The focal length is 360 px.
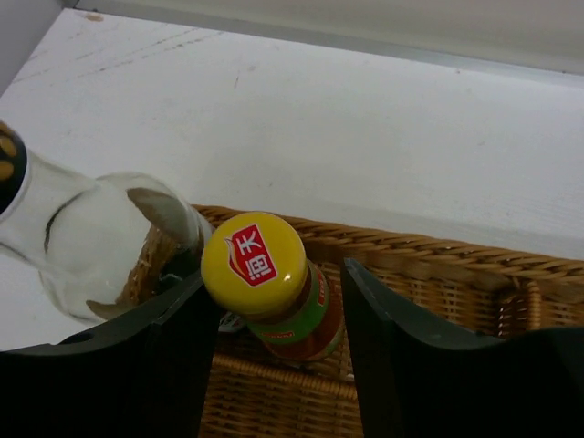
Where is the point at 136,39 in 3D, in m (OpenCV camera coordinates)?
(-0.196, -0.227, 0.442)

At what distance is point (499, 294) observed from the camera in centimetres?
26.1

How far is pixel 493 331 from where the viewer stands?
0.857 feet

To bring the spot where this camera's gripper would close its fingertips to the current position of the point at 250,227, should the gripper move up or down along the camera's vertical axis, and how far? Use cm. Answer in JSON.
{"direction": "up", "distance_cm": 1.8}

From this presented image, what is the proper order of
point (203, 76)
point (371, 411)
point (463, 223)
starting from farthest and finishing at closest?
1. point (203, 76)
2. point (463, 223)
3. point (371, 411)

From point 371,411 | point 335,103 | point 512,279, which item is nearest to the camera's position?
point 371,411

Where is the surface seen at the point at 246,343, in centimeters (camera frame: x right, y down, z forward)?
(-3.6, 9.4, 27.7)

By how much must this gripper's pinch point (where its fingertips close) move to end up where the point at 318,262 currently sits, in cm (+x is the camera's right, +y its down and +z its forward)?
(2.6, 1.4, 14.6)

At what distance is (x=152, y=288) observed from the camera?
139 mm

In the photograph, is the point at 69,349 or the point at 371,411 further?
the point at 371,411

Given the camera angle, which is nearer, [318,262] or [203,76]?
[318,262]

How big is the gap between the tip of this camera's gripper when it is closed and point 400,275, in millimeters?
163

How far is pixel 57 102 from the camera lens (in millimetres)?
423

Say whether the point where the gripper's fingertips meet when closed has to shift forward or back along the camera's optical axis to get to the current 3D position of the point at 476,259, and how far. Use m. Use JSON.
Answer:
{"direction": "forward", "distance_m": 0.086}

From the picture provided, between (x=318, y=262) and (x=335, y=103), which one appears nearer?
(x=318, y=262)

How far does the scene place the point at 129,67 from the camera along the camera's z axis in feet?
1.40

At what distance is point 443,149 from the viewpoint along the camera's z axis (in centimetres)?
33.0

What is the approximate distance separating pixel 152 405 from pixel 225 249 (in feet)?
0.16

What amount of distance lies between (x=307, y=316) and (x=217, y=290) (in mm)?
47

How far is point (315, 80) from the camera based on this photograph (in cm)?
37.9

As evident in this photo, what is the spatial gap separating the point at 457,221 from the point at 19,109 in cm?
50.6

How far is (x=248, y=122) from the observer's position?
1.221ft

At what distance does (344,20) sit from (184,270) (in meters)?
0.37

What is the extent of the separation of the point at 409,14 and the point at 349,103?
11.5cm

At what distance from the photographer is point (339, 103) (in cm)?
36.4

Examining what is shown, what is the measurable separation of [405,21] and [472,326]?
0.31 metres

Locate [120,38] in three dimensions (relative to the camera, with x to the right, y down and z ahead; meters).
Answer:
(-0.217, -0.231, 0.447)
